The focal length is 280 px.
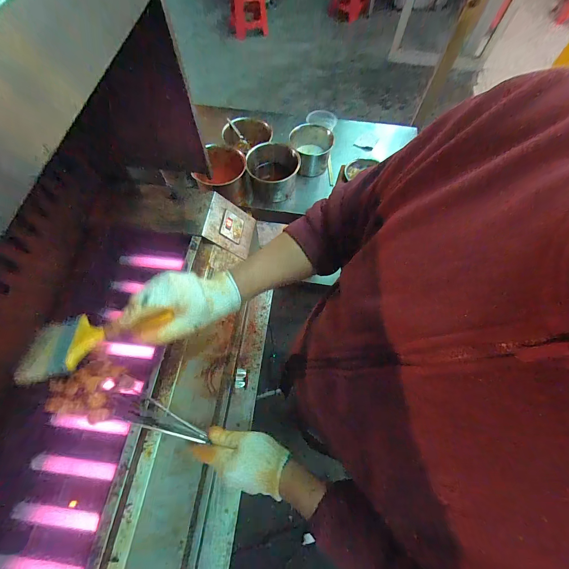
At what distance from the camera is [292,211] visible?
0.849m

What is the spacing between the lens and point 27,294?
1.696ft

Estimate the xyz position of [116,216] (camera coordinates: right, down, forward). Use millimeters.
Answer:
(-351, -142, 592)

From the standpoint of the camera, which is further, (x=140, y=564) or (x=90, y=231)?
(x=90, y=231)

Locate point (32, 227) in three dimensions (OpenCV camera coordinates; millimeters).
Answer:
(-468, -106, 527)

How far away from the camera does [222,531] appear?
589 mm

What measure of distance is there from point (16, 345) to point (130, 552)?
1.263 feet

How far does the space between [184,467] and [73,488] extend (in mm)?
190

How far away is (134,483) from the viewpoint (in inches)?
17.69

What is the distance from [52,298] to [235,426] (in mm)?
467

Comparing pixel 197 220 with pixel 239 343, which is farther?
pixel 239 343

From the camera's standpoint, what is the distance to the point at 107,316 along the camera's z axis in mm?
610

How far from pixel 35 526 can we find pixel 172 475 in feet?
0.758

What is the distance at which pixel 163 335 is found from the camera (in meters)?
0.355

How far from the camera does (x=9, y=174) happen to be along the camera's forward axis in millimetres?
501

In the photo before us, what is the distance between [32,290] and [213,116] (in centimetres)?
85.1

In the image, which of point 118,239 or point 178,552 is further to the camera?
point 118,239

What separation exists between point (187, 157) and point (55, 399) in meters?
0.505

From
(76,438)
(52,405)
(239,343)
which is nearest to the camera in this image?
(52,405)

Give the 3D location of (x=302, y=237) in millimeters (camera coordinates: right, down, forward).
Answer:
(27, -71, 431)

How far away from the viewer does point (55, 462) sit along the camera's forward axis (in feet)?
1.616

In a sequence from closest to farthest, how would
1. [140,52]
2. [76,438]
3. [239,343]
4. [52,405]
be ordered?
[52,405] → [140,52] → [76,438] → [239,343]

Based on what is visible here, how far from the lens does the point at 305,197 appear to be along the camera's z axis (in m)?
0.861
